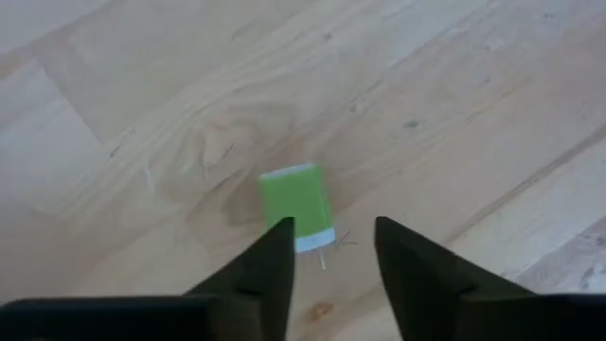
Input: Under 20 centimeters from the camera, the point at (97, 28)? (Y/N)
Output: Y
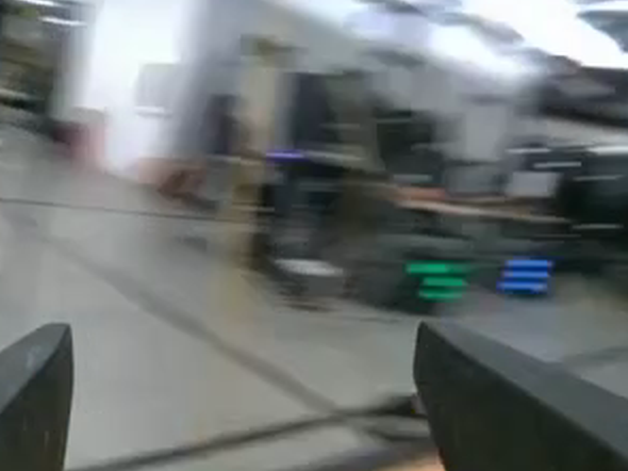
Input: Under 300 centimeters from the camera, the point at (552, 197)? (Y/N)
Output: N
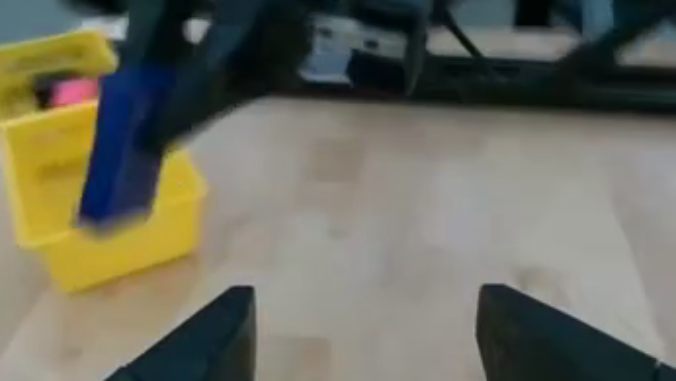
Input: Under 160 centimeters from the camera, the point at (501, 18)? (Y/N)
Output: Y
